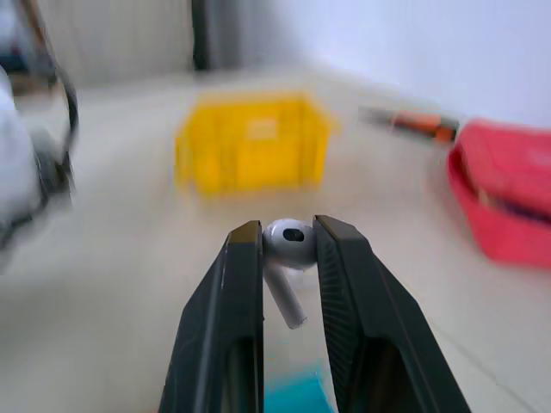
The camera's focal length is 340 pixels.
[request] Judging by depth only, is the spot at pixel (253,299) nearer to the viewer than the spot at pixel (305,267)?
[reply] Yes
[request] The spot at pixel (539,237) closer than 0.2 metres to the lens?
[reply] No
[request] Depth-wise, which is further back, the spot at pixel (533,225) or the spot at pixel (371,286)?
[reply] The spot at pixel (533,225)
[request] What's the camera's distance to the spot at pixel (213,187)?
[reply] 0.381 metres
